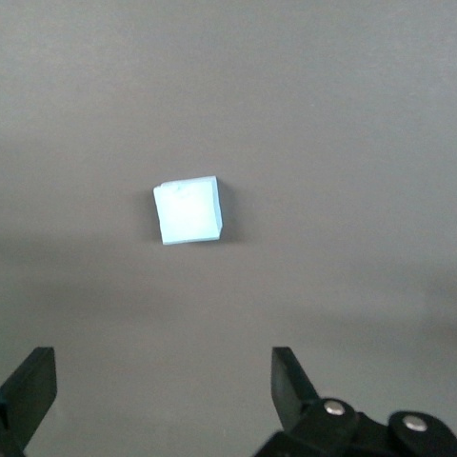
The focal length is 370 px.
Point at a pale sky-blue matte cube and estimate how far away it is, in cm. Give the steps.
Position in the image: (188, 202)
Edge pixels: (184, 180), (192, 241)
Size in the image = √((192 − 184)² + (241 − 180)²) = 62 px
Actual size ≈ 6.1 cm
Depth = focal length × actual size / size in the image = 370 × 6.1 / 62 = 36.4 cm
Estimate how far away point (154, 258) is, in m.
0.454
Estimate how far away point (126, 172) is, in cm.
43.3
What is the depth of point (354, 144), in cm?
39.4
